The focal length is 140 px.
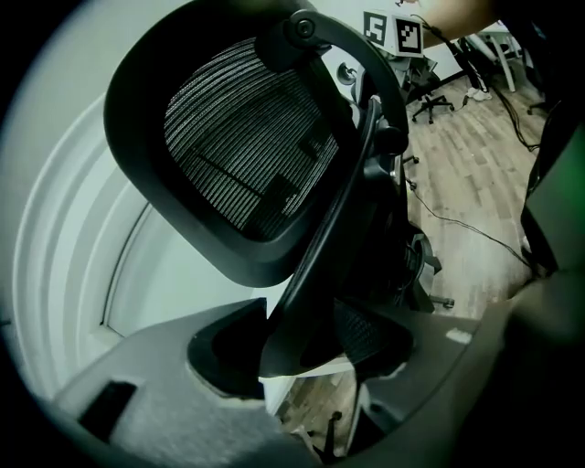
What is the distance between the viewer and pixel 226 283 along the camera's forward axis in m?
1.261

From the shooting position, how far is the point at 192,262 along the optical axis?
3.674 ft

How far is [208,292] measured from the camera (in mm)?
1164

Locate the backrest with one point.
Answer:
(247, 137)

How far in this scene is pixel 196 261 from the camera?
1.140 meters

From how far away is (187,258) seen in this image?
1.103 m

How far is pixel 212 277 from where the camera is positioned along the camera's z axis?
1.201m

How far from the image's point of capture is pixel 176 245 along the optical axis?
1060mm

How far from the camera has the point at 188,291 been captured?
3.497ft
